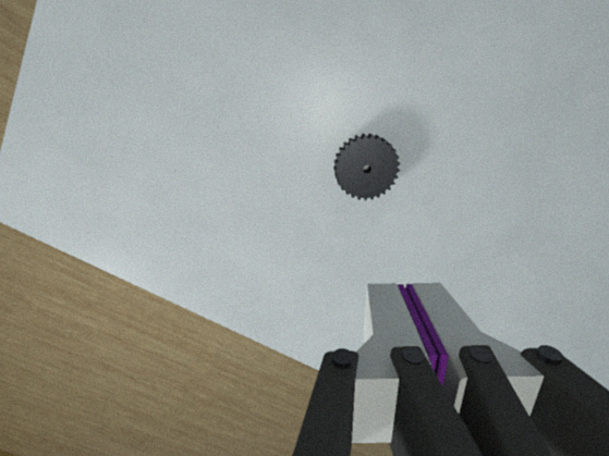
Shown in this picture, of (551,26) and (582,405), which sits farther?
(551,26)

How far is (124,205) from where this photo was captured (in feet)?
0.983

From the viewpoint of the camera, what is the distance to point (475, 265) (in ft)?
1.023

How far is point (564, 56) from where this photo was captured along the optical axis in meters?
0.239

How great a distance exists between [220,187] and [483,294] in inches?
10.94

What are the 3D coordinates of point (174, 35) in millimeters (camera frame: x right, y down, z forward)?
(-95, -142, 245)

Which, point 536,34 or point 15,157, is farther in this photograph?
point 15,157

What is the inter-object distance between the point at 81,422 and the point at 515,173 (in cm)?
234.5

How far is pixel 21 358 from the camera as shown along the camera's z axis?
1.639 m

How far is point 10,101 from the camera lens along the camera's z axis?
1.165 meters

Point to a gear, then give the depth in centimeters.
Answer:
[370,175], 26.5 centimeters

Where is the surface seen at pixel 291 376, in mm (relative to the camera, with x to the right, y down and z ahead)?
(-62, 742, 1636)

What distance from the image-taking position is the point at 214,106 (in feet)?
0.864

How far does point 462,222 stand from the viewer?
295 millimetres

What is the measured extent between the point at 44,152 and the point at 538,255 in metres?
0.454

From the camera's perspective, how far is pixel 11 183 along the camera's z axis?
295 mm

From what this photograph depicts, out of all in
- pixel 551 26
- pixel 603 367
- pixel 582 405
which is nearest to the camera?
pixel 582 405

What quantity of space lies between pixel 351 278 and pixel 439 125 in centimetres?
16.0
